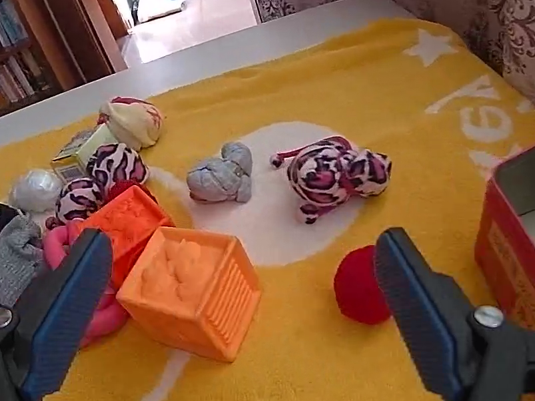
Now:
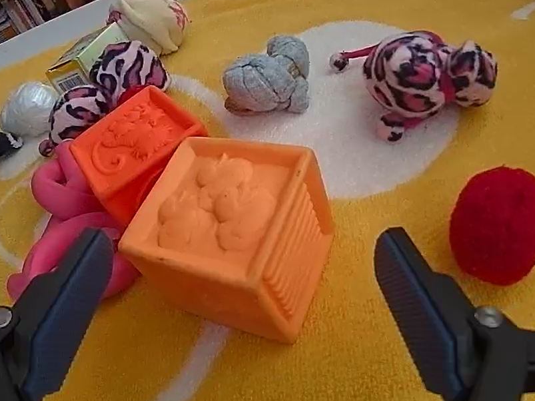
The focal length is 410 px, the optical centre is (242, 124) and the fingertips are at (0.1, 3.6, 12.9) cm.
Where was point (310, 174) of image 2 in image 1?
[237, 253]
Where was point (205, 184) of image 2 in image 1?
[170, 258]
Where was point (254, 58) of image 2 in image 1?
[210, 162]
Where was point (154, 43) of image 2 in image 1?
[135, 140]
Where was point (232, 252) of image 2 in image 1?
[186, 300]
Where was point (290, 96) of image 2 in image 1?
[236, 191]
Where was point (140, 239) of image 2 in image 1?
[129, 292]
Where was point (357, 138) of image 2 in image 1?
[283, 222]
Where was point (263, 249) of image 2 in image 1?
[203, 297]
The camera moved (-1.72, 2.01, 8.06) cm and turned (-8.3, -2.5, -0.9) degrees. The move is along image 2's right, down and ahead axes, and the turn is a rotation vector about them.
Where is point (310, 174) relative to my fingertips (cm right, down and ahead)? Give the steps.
In image 1: (237, 253)
Lens distortion: small
Corrected for the turn = (237, 253) rotated by (8.3, 2.5, 0.9) degrees = (253, 190)
Parallax in x = 253 - 310 = -57 px
Pixels from centre = 253 - 242 = 11 px
Depth = (focal length × move right - pixels from centre × move ahead) / parallax = (410 × (-1.72) - 11 × 8.06) / (-57) = (-705.2 - 88.66) / (-57) = -793.86 / (-57) = 13.9 cm
Right of the camera = (x - centre x) × depth / focal length = (310 - 242) × 13.9 / 410 = 2.3 cm
Down from the camera = (y - centre y) × depth / focal length = (174 - 124) × 13.9 / 410 = 1.7 cm
From the fingertips = (right, down, depth) - fingertips = (2.3, 1.7, 13.9) - (0.1, 3.6, 12.9) = (2.2, -1.9, 1.0) cm
If I closed now, would that point be between the fingertips? maybe
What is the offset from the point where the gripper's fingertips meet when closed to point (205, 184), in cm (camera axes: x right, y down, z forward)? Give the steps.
In image 1: (170, 258)
Lens distortion: too large to triangulate
Depth by eye ≈ 14.0 cm
Right of the camera = (x - centre x) × depth / focal length = (205 - 242) × 14.0 / 410 = -1.3 cm
Down from the camera = (y - centre y) × depth / focal length = (184 - 124) × 14.0 / 410 = 2.0 cm
From the fingertips = (right, down, depth) - fingertips = (-1.3, 2.0, 14.0) - (0.1, 3.6, 12.9) = (-1.4, -1.6, 1.1) cm
If I closed now, would that point be between the fingertips? maybe
